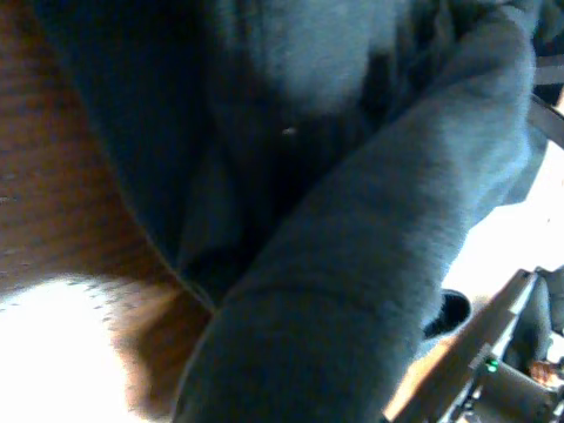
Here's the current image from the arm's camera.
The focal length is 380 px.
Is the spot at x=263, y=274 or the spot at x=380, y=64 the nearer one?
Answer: spot at x=263, y=274
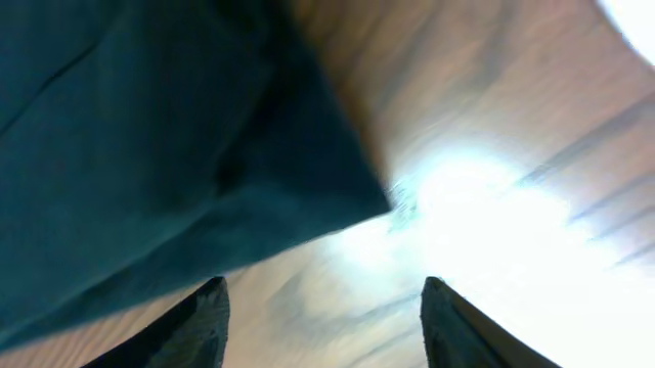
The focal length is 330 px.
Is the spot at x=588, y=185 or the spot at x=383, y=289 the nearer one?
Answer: spot at x=588, y=185
